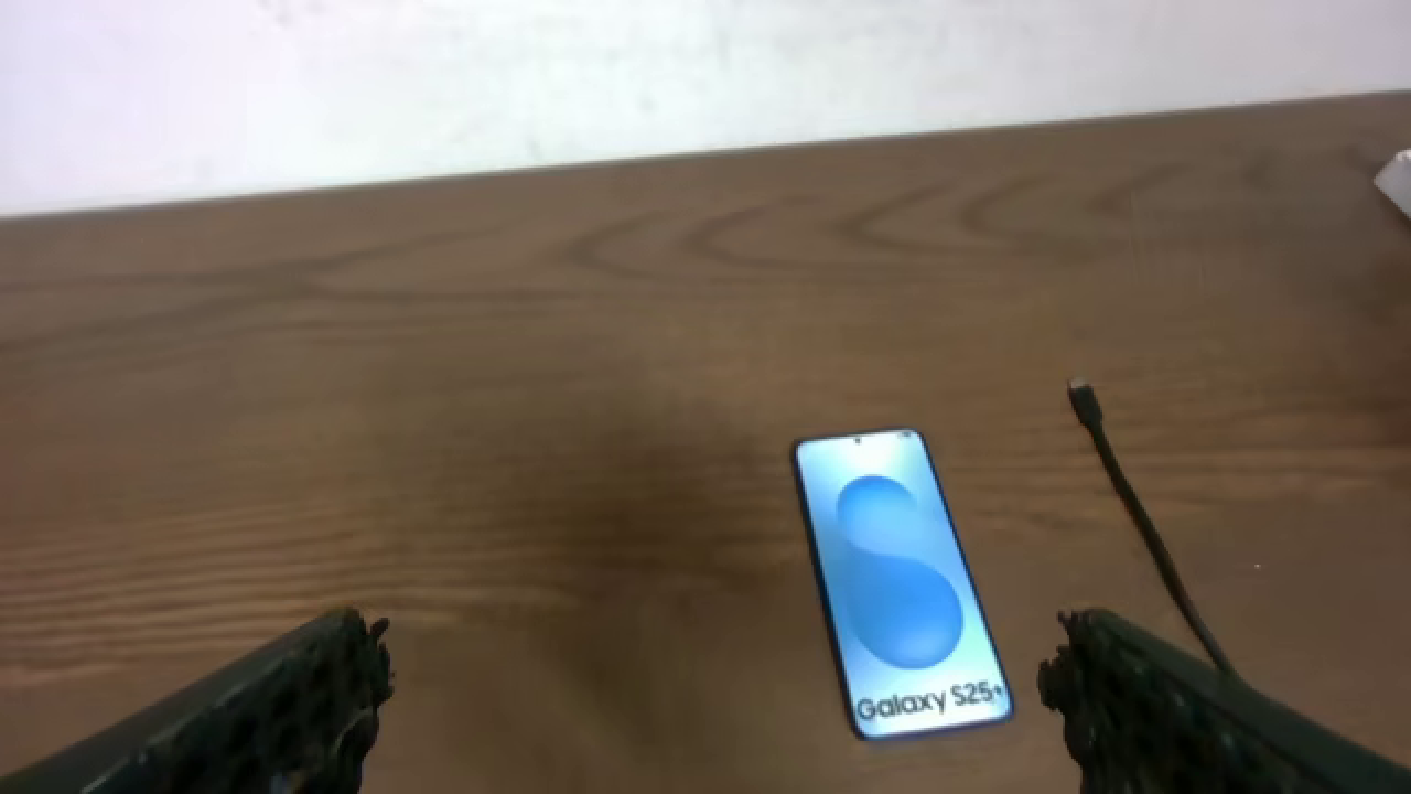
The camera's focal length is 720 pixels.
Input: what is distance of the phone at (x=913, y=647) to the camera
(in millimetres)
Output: I'd estimate 341 millimetres.
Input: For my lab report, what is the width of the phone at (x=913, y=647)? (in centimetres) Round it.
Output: Around 7 centimetres across.
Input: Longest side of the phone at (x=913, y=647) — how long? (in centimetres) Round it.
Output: Roughly 16 centimetres.
